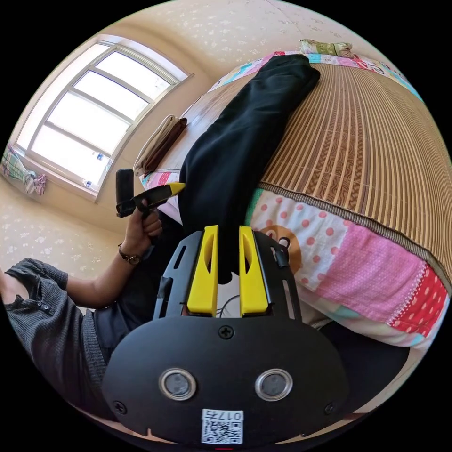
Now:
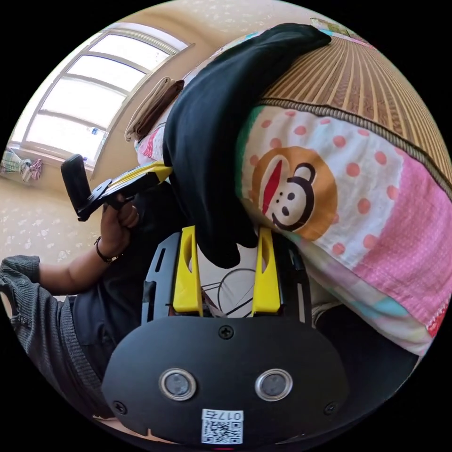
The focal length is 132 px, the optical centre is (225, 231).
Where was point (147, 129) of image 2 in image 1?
[154, 166]
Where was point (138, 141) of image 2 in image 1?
[144, 175]
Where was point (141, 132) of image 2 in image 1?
[148, 168]
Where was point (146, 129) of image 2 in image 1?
[153, 166]
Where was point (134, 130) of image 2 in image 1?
[142, 166]
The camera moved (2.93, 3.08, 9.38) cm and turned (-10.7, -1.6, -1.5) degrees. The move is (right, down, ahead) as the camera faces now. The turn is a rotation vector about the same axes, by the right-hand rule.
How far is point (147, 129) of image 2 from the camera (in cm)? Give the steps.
Same point in image 1: (154, 166)
Lens distortion: too large to triangulate
Depth by eye ~ 54.9 cm
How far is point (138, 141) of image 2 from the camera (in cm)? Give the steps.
Same point in image 1: (144, 175)
Lens distortion: too large to triangulate
Depth by eye ~ 60.4 cm
